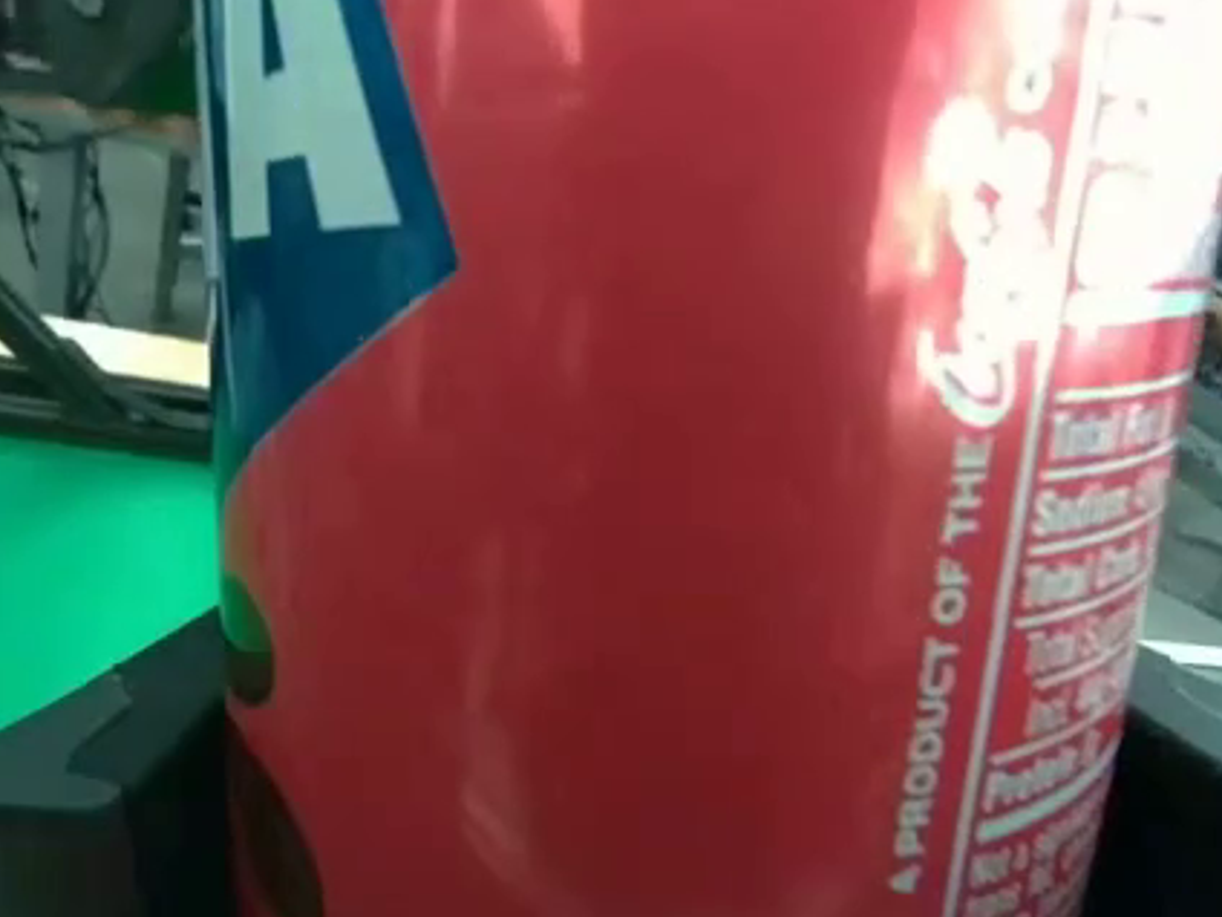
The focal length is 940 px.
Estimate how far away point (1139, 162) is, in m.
0.05
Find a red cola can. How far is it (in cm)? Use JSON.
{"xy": [710, 209], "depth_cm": 4.7}
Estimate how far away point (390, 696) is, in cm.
5.5
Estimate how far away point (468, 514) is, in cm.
5.1
